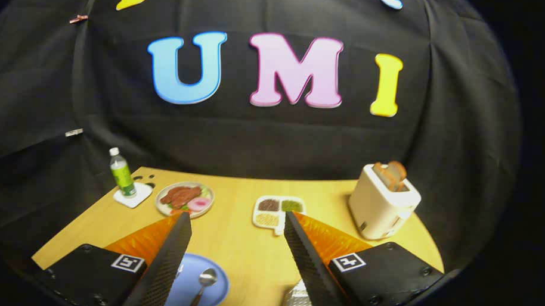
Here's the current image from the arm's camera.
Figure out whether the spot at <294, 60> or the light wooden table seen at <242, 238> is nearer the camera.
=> the light wooden table seen at <242, 238>
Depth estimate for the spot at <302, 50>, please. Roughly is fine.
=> roughly 624mm
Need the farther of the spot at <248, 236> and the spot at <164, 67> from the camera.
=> the spot at <164, 67>
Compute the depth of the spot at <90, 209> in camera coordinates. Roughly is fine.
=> roughly 436mm
